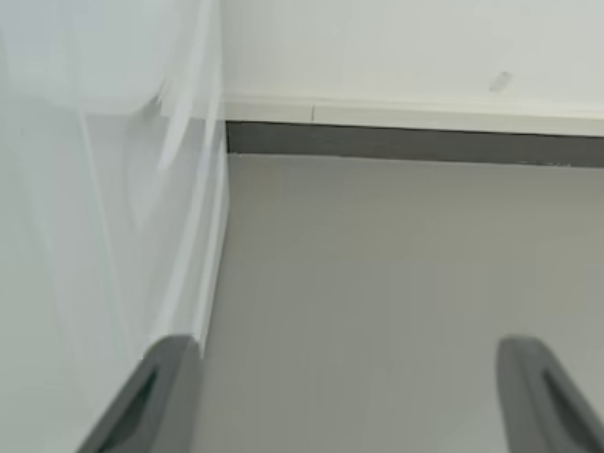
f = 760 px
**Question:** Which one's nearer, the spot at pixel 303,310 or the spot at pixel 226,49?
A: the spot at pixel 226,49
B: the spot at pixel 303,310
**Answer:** B: the spot at pixel 303,310

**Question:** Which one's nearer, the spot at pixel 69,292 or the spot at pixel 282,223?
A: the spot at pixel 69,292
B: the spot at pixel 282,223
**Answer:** A: the spot at pixel 69,292

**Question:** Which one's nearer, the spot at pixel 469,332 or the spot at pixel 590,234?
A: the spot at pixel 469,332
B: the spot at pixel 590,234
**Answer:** A: the spot at pixel 469,332

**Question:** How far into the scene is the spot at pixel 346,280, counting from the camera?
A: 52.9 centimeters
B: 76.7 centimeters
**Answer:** B: 76.7 centimeters

